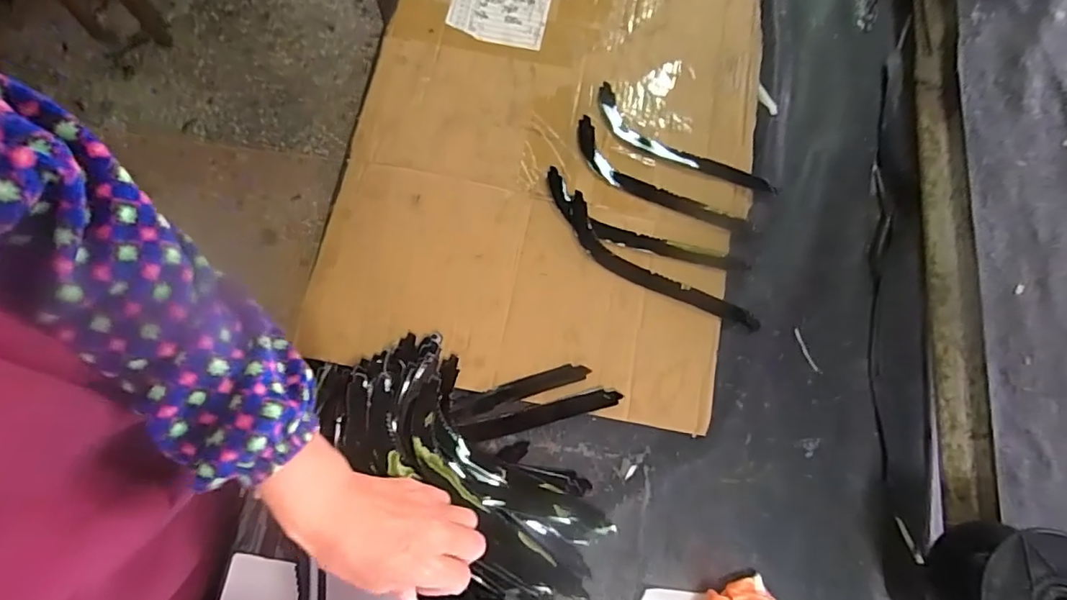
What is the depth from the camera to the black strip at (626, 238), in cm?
54.4
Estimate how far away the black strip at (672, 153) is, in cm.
57.8
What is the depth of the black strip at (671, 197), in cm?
56.5
